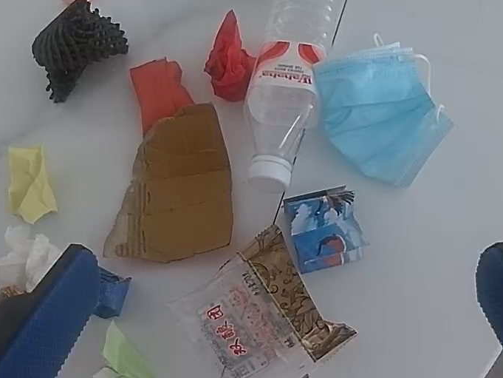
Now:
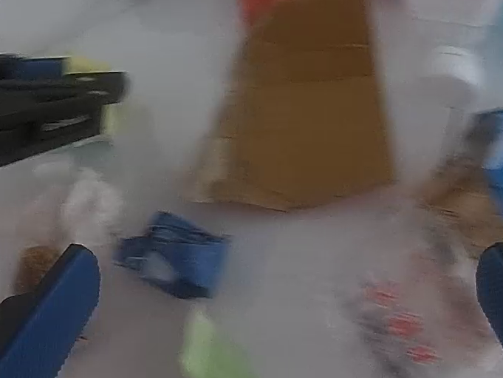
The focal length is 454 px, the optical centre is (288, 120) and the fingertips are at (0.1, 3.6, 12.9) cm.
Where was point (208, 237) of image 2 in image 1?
[117, 278]
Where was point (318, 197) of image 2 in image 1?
[182, 254]
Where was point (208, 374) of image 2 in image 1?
[119, 364]
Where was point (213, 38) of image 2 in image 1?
[123, 139]
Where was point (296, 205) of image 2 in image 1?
[171, 259]
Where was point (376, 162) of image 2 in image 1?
[221, 230]
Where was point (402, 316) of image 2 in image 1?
[230, 330]
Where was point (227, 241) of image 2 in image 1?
[129, 281]
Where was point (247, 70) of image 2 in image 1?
[142, 168]
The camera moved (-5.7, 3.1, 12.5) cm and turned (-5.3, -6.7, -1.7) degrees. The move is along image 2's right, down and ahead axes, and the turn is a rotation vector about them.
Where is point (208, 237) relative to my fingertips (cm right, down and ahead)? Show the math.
Match in image 1: (117, 278)
Lens distortion: too large to triangulate
Estimated depth ≈ 20.8 cm
Right of the camera ≈ -3.8 cm
Down from the camera ≈ 5.5 cm
Offset = (right, down, depth) - fingertips = (-3.8, 5.5, 20.8) - (0.1, 3.6, 12.9) = (-3.9, 1.9, 7.9) cm
Would the fingertips close on that exact spot? no
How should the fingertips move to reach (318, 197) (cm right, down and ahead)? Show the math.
Match in image 1: (182, 254)
Lens distortion: too large to triangulate
Estimated depth ≈ 21.9 cm
Right of the camera = (x - centre x) × depth / focal length = (318 - 288) × 21.9 / 454 = 1.4 cm
Down from the camera = (y - centre y) × depth / focal length = (197 - 120) × 21.9 / 454 = 3.7 cm
Offset = (right, down, depth) - fingertips = (1.4, 3.7, 21.9) - (0.1, 3.6, 12.9) = (1.3, 0.1, 9.0) cm
Would the fingertips close on that exact spot? no
